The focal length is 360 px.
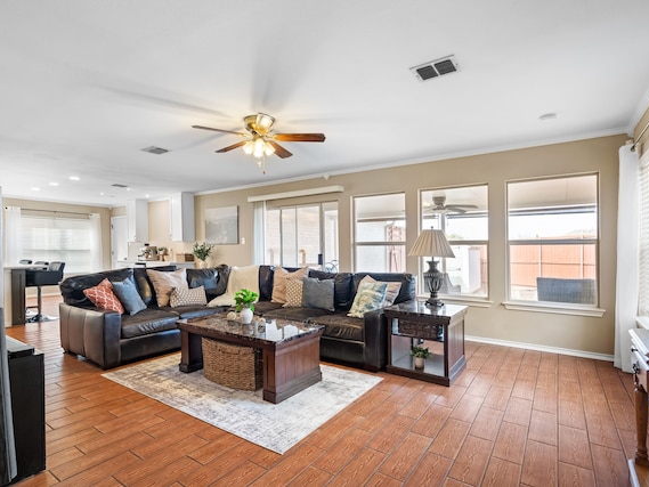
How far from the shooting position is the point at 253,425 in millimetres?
2459

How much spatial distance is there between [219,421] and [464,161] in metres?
4.32

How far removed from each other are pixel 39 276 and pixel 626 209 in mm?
8232

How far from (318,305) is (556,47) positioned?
10.6 feet

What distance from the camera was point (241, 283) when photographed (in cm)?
527

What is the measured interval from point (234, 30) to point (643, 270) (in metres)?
4.25

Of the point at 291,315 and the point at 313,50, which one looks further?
the point at 291,315

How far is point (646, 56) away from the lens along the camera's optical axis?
254 cm

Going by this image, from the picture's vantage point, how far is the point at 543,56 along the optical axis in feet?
8.25

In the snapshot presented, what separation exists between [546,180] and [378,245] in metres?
2.41

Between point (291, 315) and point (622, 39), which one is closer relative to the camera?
point (622, 39)

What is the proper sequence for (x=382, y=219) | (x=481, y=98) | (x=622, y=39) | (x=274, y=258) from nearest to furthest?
(x=622, y=39)
(x=481, y=98)
(x=382, y=219)
(x=274, y=258)

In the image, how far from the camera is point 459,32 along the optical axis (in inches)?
86.7

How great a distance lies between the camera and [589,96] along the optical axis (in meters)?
3.20

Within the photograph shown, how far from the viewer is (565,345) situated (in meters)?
4.35

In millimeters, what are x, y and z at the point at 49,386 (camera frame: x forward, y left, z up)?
(3119, 2450, -1270)

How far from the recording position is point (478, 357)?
13.7 ft

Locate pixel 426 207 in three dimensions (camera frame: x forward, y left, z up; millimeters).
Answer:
(5371, -1475, 533)

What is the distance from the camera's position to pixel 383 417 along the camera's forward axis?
2.65 meters

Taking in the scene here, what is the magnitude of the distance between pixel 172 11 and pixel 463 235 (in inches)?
172

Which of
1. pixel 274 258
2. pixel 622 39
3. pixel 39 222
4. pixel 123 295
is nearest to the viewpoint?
pixel 622 39

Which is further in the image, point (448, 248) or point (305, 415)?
point (448, 248)

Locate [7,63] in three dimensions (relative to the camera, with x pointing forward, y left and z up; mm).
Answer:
(2362, 2151, 1221)
